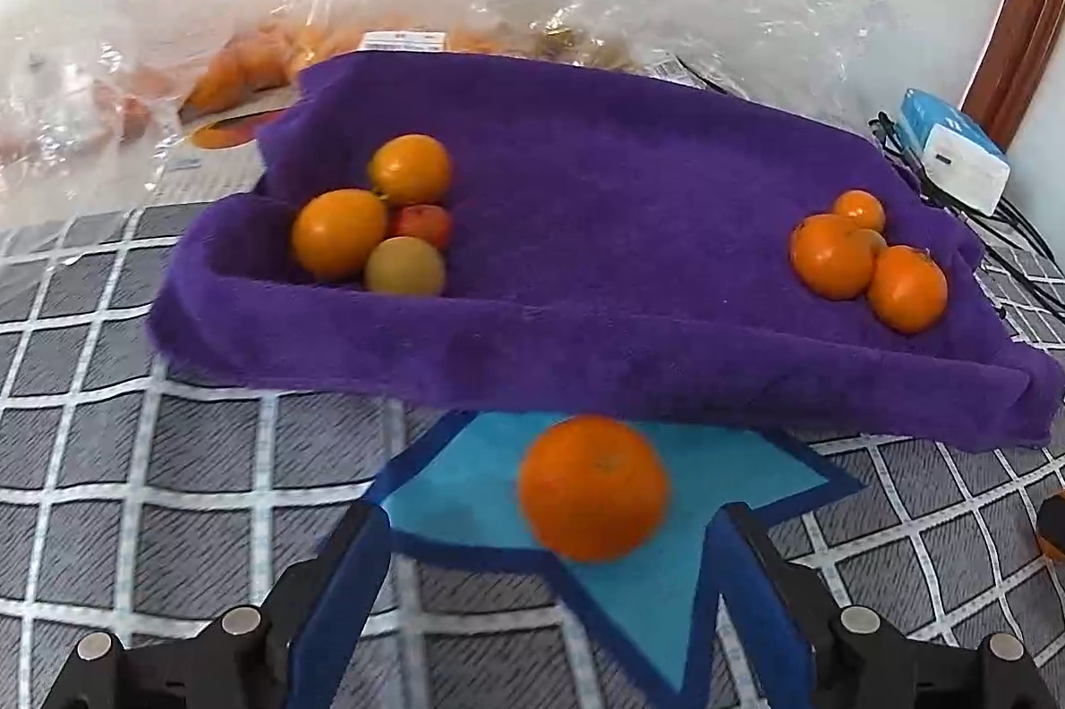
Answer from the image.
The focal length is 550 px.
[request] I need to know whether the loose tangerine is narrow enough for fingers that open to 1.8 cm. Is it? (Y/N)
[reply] N
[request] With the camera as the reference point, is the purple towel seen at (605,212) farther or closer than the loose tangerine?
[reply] farther
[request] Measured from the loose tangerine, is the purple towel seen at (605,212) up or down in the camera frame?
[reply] up
